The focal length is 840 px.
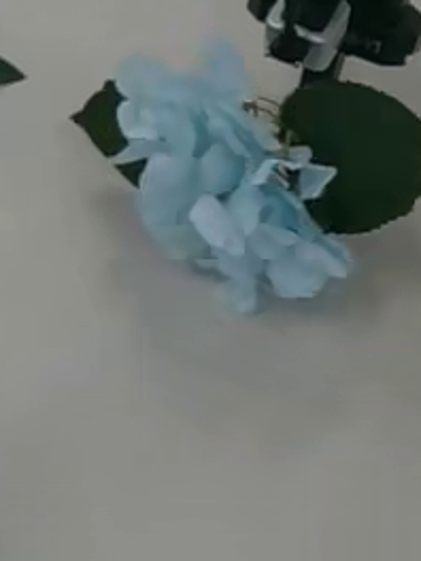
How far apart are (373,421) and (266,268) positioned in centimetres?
10.6

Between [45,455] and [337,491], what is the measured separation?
15.2 cm

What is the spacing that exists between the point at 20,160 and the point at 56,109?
57mm

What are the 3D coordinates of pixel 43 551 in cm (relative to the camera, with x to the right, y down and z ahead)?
(-8.0, 13.1, 39.7)

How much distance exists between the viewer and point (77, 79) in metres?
0.624

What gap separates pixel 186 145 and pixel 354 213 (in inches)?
3.94

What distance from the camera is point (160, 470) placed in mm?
429

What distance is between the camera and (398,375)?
47.8 cm

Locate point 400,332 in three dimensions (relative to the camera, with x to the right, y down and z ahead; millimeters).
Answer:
(115, 32, 499)

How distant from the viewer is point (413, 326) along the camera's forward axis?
50.2 cm

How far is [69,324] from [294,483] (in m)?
0.158

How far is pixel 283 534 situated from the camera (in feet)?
1.349

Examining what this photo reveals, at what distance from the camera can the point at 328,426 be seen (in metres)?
0.454

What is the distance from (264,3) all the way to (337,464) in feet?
0.957

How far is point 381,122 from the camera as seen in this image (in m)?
0.437

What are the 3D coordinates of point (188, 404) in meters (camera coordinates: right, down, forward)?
(-0.012, 0.069, 0.455)

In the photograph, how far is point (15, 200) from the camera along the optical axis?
0.542 metres

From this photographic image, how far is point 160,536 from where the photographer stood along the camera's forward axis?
407 mm
